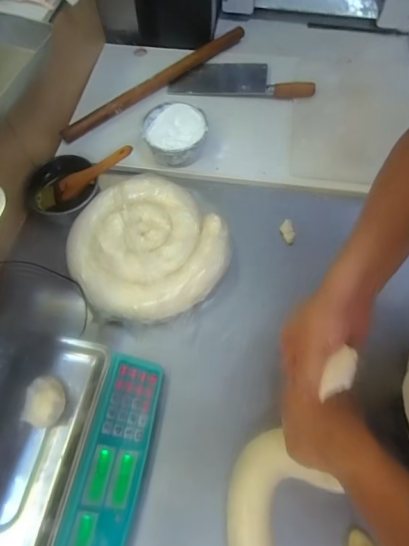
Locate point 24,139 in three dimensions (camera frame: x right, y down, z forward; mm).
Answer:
(-354, -263, 745)

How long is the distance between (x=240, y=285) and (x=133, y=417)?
0.950 ft

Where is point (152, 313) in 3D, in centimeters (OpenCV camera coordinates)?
(-8.6, 6.4, 66.7)

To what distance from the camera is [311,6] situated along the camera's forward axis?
93.3 cm

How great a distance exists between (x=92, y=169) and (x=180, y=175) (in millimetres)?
178

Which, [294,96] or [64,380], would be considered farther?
[294,96]

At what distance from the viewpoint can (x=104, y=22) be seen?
93.5 centimetres

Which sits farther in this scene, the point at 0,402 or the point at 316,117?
the point at 316,117

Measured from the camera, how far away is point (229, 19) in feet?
3.244

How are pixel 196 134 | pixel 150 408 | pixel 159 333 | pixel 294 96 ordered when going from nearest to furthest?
pixel 150 408, pixel 159 333, pixel 196 134, pixel 294 96

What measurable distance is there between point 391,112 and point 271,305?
507 mm

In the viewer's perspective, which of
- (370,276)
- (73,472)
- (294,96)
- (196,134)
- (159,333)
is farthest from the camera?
(294,96)

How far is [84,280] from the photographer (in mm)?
666

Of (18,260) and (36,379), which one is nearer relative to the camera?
(36,379)

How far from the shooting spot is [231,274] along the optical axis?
2.451 ft

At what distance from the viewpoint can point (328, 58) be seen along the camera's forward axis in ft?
2.963

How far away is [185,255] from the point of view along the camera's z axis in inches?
26.60

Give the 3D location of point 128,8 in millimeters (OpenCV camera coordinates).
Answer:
(-192, -669, 918)

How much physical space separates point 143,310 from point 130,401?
0.447 feet

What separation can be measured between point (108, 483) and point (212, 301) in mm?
314

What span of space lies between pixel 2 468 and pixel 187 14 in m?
1.092

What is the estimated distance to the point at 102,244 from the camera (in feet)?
2.251

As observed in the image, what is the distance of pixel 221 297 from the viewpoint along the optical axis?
73.9 cm
